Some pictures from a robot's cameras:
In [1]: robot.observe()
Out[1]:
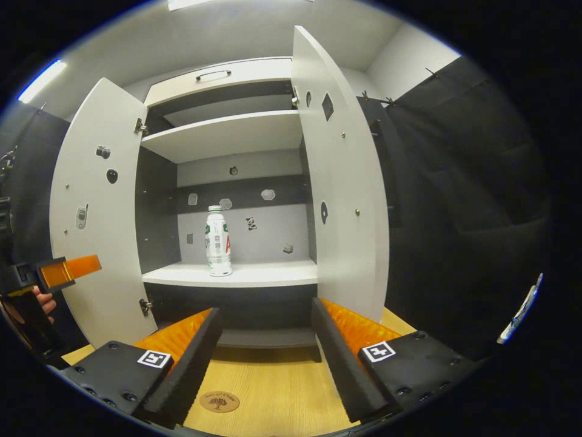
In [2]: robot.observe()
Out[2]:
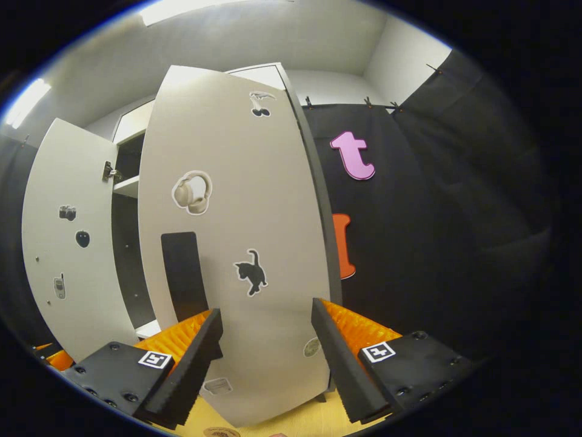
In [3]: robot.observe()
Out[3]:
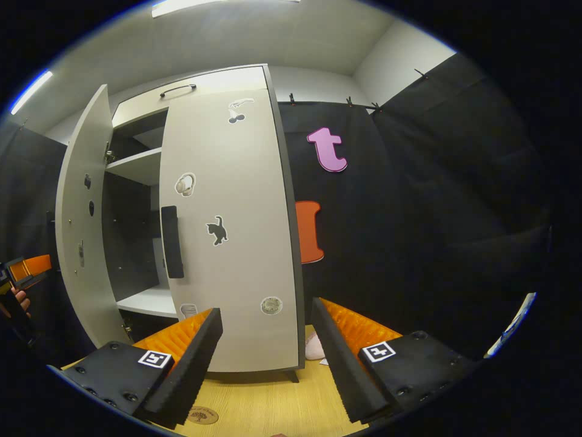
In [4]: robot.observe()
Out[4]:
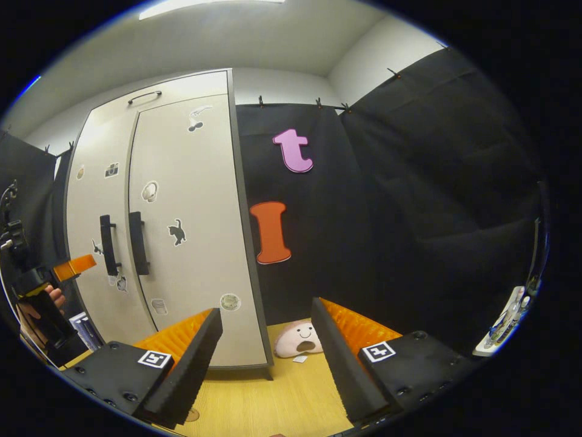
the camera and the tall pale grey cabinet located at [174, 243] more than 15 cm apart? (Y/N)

Y

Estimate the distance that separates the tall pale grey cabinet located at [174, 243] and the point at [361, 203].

approximately 101 cm

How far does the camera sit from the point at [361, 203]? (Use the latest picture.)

approximately 109 cm

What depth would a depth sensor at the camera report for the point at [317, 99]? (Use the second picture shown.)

approximately 109 cm

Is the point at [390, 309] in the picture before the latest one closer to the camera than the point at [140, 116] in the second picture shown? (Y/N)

N

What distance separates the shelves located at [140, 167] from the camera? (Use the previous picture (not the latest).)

approximately 43 cm

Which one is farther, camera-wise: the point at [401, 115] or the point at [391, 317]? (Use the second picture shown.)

the point at [401, 115]

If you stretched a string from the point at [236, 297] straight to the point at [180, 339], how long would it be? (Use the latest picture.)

approximately 31 cm

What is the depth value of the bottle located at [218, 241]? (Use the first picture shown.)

approximately 53 cm

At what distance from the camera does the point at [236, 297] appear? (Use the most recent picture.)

approximately 37 cm

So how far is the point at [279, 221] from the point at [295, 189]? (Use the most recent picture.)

approximately 21 cm

